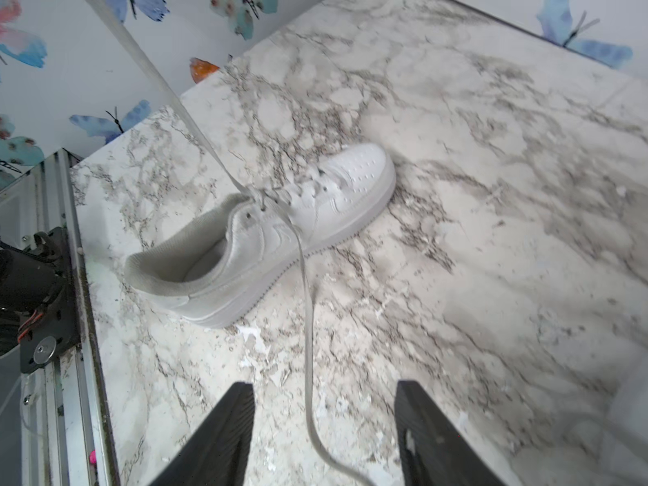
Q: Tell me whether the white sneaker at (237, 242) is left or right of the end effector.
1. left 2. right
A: 1.
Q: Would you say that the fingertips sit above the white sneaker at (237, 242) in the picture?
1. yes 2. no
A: 2.
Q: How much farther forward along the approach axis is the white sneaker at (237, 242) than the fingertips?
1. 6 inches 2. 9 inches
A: 1.
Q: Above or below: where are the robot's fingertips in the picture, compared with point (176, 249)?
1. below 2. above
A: 1.
